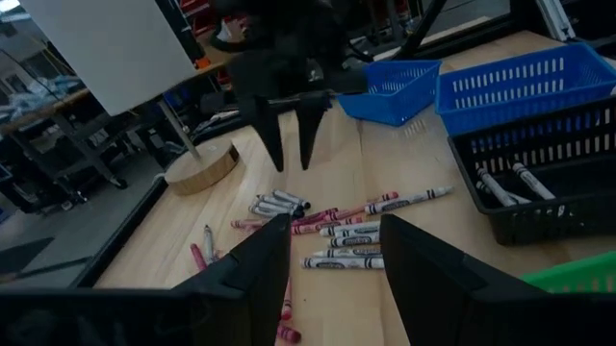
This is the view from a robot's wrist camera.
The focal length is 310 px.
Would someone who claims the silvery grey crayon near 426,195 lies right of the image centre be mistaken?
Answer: no
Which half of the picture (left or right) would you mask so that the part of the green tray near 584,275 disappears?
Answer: right
